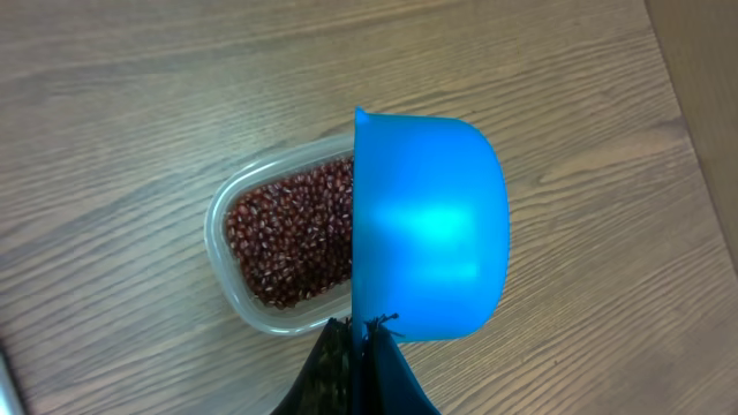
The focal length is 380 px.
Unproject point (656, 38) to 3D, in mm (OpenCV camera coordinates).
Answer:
(380, -218, 484)

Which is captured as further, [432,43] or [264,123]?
[432,43]

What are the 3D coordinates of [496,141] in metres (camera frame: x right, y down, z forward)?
(0.136, -0.067, 0.390)

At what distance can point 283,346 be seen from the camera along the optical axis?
0.31 metres

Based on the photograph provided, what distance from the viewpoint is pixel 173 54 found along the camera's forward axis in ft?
0.98

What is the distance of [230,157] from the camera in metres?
0.31

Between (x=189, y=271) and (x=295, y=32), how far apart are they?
8.77 inches

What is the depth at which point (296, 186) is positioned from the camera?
281 mm

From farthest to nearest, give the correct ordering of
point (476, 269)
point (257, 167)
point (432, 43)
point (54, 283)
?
point (432, 43) > point (54, 283) > point (257, 167) > point (476, 269)

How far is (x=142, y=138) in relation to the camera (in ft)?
0.94

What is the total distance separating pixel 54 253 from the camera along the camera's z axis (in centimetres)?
26.5

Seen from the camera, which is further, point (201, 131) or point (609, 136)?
point (609, 136)

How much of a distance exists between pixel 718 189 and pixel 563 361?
1.059ft

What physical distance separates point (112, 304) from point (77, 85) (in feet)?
0.54

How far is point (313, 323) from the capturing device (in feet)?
0.84

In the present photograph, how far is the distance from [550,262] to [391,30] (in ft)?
0.96

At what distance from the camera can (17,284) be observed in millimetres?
257

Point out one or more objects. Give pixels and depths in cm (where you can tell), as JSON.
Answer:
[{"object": "blue scoop", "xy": [429, 225], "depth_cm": 9.6}, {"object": "clear tub", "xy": [220, 235]}]
